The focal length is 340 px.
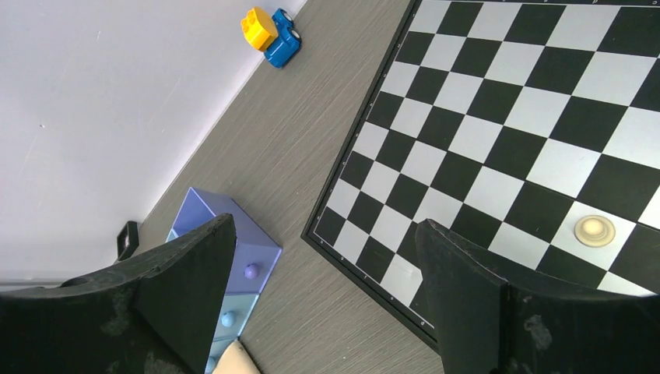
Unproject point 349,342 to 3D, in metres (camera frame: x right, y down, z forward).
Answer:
(0.018, 0.166, 0.361)

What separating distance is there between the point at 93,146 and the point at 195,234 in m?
0.64

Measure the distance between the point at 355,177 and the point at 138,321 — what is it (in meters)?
0.31

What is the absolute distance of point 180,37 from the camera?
530mm

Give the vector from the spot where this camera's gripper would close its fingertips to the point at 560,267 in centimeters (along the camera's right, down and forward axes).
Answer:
(16.5, 3.9, 8.7)

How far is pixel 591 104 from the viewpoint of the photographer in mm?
244

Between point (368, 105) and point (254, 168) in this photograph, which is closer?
point (368, 105)

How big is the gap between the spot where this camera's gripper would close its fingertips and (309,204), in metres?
0.29

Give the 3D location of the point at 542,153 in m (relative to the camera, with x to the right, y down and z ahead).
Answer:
(0.163, -0.027, 0.259)

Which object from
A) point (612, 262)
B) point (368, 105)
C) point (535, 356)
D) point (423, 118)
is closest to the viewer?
point (535, 356)

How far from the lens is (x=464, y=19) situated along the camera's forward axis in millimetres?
327

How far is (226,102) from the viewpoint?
0.64 metres

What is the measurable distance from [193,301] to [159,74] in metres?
0.56

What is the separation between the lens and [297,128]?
1.601 feet

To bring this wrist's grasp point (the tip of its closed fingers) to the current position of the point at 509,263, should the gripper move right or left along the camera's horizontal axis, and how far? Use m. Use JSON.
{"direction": "right", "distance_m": 0.053}

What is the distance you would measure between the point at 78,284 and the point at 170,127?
24.91 inches

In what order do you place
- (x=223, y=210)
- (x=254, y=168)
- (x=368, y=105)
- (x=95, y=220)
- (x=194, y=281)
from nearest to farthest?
1. (x=194, y=281)
2. (x=368, y=105)
3. (x=223, y=210)
4. (x=254, y=168)
5. (x=95, y=220)

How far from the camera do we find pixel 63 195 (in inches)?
26.39

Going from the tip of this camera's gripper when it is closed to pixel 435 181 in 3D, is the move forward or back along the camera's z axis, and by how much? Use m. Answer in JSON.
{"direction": "forward", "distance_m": 0.162}

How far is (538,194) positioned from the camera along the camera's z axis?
25.5cm

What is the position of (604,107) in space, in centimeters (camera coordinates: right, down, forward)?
(19.5, -5.8, 23.9)

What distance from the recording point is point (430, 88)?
336 millimetres

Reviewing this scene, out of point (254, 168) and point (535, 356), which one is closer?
point (535, 356)

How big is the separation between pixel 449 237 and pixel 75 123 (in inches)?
26.52

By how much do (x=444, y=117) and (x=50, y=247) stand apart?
2.946 ft

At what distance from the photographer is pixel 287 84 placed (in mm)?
526

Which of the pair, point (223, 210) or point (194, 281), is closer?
point (194, 281)
